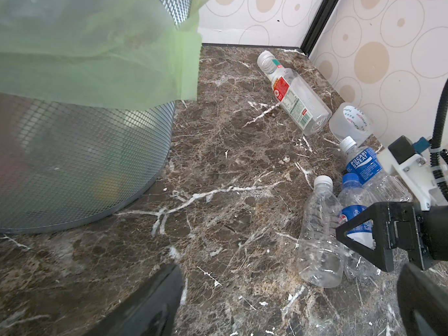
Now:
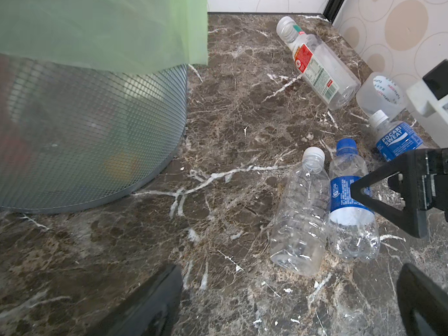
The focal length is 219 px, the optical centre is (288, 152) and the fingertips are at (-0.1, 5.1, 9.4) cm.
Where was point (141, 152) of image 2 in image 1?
[129, 174]
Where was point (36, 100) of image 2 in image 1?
[47, 129]
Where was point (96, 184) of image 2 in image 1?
[84, 204]
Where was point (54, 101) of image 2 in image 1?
[61, 130]
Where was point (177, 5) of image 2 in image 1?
[175, 58]
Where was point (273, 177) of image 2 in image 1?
[252, 197]
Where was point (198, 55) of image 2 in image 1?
[189, 93]
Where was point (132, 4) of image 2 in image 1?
[142, 61]
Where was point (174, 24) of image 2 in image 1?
[172, 72]
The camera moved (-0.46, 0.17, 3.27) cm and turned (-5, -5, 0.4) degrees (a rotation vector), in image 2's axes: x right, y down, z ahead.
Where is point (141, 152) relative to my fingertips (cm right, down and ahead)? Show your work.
Match in image 1: (129, 174)
Lens distortion: small
Without the rotation = (129, 174) rotated by (5, 5, -0.4) degrees = (157, 155)
Shift in x = 157 - 141 = 16 px
Pixels from centre = 157 - 288 = -131 px
Depth = (focal length · move right - pixels from centre · move ahead) / shift = (219 · (-0.46) - (-131) · 3.27) / 16 = (-100.74 - (-428.37)) / 16 = 327.63 / 16 = 20.5 cm
Right of the camera = (x - centre x) · depth / focal length = (141 - 288) · 20.5 / 219 = -13.8 cm
Down from the camera = (y - centre y) · depth / focal length = (152 - 152) · 20.5 / 219 = 0.0 cm
From the fingertips = (right, down, depth) - fingertips = (-13.8, 0.0, 20.5) - (-0.1, 5.1, 9.4) = (-13.7, -5.1, 11.1) cm
Is that point where the fingertips would close? no
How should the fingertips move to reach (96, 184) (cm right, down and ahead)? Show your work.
Match in image 1: (84, 204)
Lens distortion: small
Without the rotation = (84, 204) rotated by (5, 5, -0.4) degrees = (120, 182)
Shift in x = 120 - 96 = 24 px
Pixels from centre = 120 - 288 = -168 px
Depth = (focal length · move right - pixels from centre · move ahead) / shift = (219 · (-0.46) - (-168) · 3.27) / 24 = (-100.74 - (-549.36)) / 24 = 448.62 / 24 = 18.7 cm
Right of the camera ≈ -16.4 cm
Down from the camera ≈ 2.5 cm
From the fingertips = (right, down, depth) - fingertips = (-16.4, 2.5, 18.7) - (-0.1, 5.1, 9.4) = (-16.3, -2.6, 9.3) cm
Is that point where the fingertips would close? no
